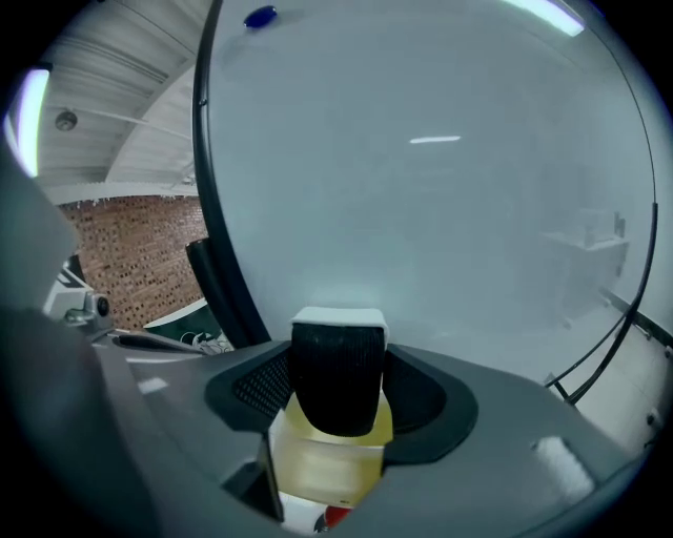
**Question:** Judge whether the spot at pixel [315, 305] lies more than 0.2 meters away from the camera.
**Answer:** nope

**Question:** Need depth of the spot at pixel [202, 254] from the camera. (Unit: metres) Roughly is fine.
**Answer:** roughly 0.09 meters

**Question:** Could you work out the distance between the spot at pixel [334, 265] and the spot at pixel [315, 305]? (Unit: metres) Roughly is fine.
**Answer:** roughly 0.03 meters

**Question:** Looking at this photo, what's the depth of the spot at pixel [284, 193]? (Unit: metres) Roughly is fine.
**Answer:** roughly 0.08 meters

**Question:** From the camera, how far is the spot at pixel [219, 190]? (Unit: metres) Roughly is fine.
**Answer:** roughly 0.08 meters

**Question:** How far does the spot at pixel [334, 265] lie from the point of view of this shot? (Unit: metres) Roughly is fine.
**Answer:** roughly 0.09 meters

